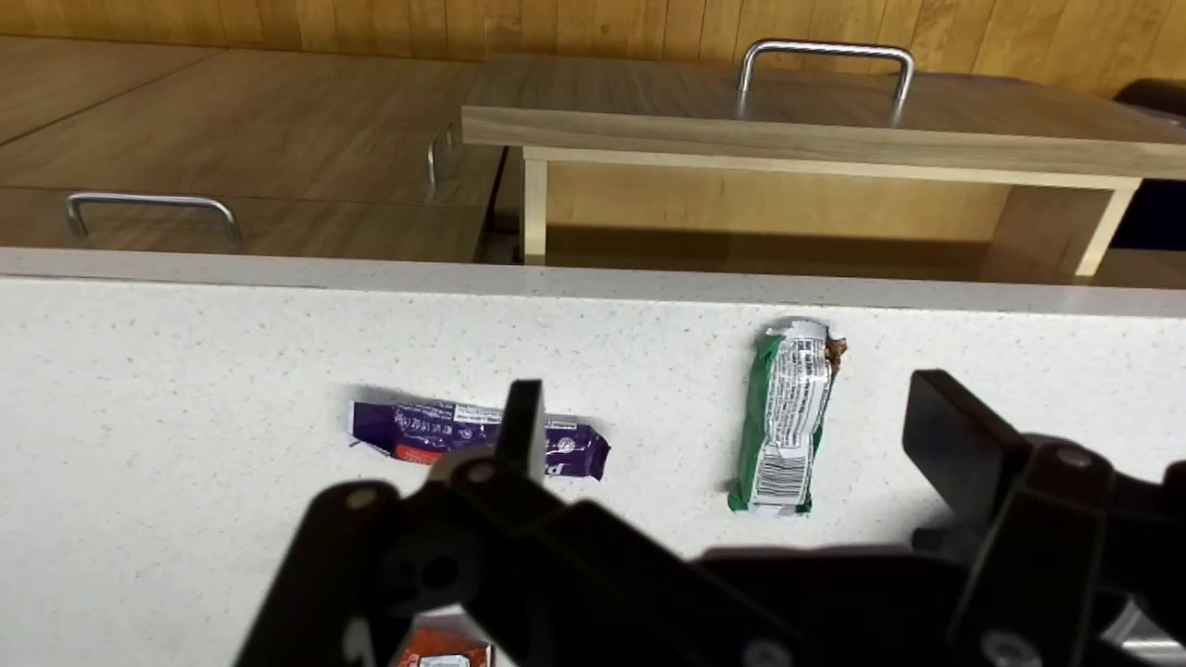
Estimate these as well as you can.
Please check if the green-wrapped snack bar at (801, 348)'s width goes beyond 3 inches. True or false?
false
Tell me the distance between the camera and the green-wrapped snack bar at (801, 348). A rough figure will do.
about 14 inches
